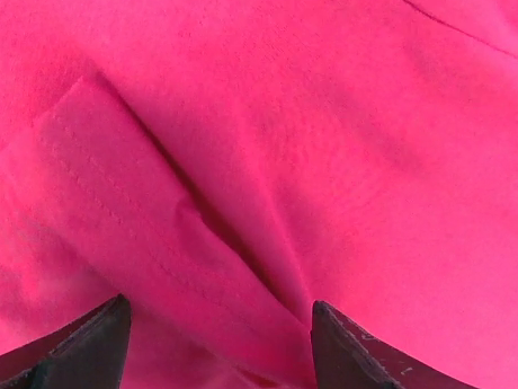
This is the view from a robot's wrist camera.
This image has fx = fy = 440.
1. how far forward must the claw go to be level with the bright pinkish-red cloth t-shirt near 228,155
Estimated 3.6 centimetres.
